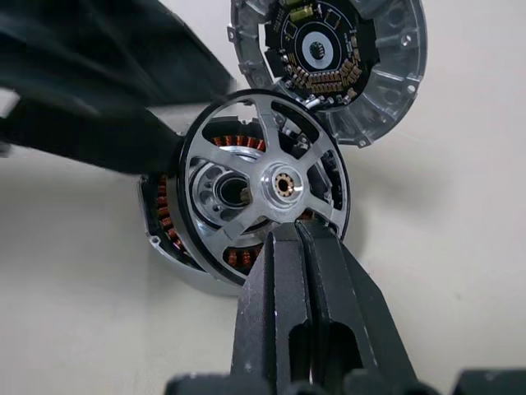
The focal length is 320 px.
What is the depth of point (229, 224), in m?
0.123
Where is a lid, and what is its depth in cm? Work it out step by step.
Pixel: (348, 58)
Endpoints: (243, 73), (423, 73)
Size in the image = 423 − 243 = 180 px
Real size ≈ 8.3 cm
Depth = focal length × real size / size in the image = 320 × 8.3 / 180 = 14.8 cm
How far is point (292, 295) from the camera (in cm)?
6.5
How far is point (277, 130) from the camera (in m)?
0.131
